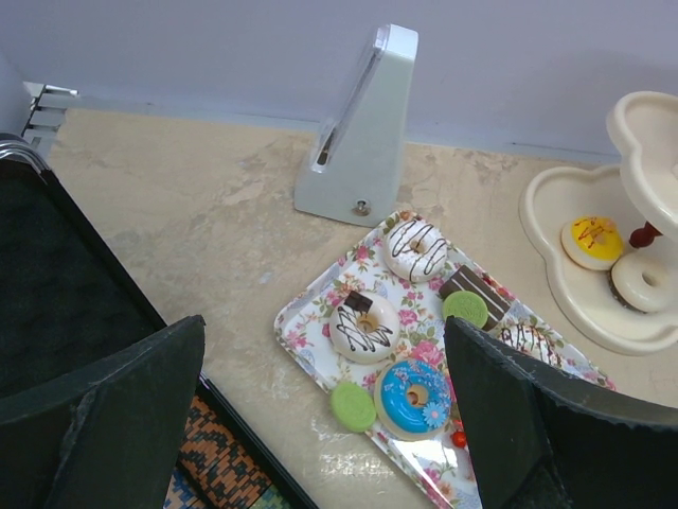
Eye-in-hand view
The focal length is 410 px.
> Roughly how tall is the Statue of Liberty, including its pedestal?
About 93 metres
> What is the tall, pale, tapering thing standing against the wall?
It is a tall white device with a slanted front and a small round metal fitting near its base, perhaps a metronome.
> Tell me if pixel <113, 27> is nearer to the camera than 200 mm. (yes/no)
No
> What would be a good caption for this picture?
Toy-like treats on a floral tray
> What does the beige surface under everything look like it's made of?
Marble or similar stone
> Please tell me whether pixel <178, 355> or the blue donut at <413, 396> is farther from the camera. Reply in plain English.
Between pixel <178, 355> and the blue donut at <413, 396>, the object deeper in the scene is the blue donut at <413, 396>.
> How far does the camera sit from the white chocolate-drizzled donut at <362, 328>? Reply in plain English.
The distance from the camera to the white chocolate-drizzled donut at <362, 328> is 381 mm.
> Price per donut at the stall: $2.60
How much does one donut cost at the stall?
One donut costs $2.60 at the stall.
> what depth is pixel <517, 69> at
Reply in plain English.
The picture puts pixel <517, 69> at a depth of 494 mm.
